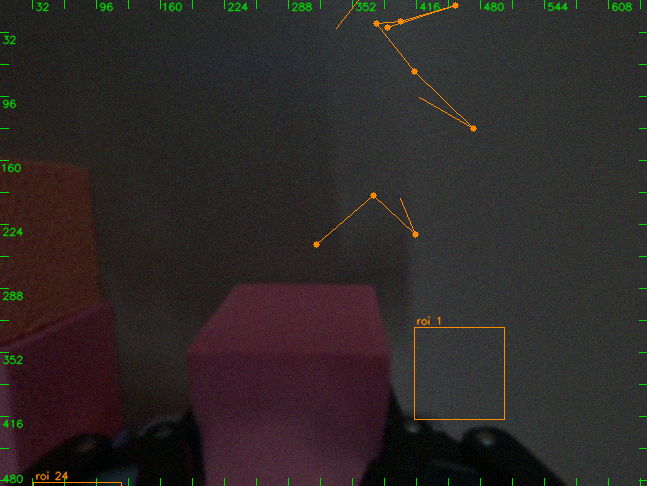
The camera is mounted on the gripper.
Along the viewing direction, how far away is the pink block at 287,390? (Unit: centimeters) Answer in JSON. {"estimate_cm": 11.0}
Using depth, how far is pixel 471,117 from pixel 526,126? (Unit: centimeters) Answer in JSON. {"estimate_cm": 2.5}
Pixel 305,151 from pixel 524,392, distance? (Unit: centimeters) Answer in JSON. {"estimate_cm": 15.0}
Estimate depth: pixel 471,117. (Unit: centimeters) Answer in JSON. {"estimate_cm": 17.0}
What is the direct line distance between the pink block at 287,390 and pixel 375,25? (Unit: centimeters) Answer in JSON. {"estimate_cm": 15.0}
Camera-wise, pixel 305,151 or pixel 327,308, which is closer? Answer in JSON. {"estimate": "pixel 327,308"}
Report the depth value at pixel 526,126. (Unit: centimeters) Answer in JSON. {"estimate_cm": 17.0}
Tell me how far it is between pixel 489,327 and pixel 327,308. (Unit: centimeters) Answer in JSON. {"estimate_cm": 8.5}
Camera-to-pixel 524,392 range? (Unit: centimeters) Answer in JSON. {"estimate_cm": 18.1}
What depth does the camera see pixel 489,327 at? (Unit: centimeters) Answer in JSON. {"estimate_cm": 17.8}
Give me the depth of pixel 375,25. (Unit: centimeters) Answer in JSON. {"estimate_cm": 16.6}
